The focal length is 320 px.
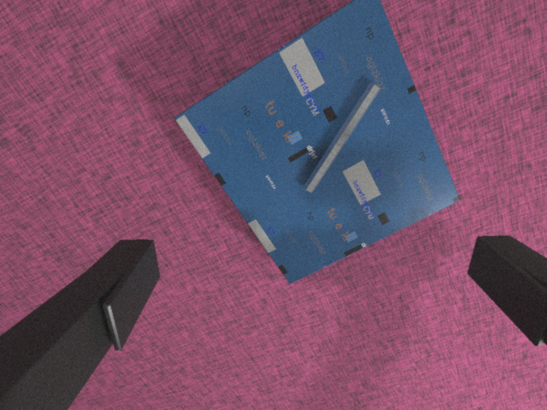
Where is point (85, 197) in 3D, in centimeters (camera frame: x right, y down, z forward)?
(-16.2, -0.6, 28.1)

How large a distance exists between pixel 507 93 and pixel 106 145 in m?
0.319

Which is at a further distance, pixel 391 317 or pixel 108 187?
pixel 391 317

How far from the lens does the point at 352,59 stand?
19.8cm

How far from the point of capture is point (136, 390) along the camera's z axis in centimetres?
37.2

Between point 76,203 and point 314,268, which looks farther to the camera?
point 76,203

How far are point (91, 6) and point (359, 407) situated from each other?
1.542 feet

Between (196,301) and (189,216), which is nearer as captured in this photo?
(189,216)

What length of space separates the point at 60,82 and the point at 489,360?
0.491 metres

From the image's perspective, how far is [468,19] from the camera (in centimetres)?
23.1

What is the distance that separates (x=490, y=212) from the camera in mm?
290

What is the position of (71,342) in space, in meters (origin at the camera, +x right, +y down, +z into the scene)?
(-0.045, 0.031, 0.073)

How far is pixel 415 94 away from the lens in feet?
0.676

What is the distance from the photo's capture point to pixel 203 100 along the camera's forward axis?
20.6 centimetres

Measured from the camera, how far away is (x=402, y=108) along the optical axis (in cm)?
20.9

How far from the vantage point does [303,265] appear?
0.834 ft

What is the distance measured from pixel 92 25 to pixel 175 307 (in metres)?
0.253
